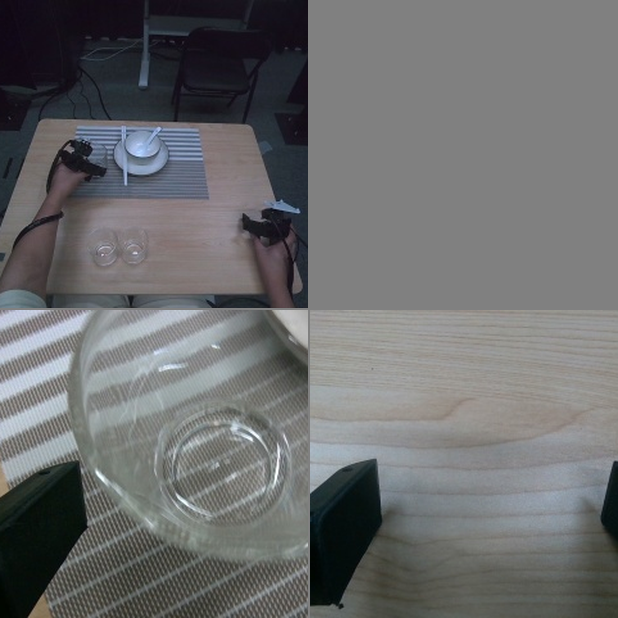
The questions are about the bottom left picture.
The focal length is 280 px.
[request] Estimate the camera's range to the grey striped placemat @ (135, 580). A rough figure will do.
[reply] approx. 5 in
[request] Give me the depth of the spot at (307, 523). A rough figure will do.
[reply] approx. 4 in
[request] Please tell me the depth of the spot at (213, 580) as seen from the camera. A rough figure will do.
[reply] approx. 5 in
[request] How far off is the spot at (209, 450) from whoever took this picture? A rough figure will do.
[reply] approx. 5 in
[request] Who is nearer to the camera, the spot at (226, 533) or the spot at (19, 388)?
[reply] the spot at (226, 533)
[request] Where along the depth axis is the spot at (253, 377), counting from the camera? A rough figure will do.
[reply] approx. 6 in
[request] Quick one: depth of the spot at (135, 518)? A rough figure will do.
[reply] approx. 5 in
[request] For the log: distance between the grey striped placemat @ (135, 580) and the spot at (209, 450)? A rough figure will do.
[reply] approx. 3 in
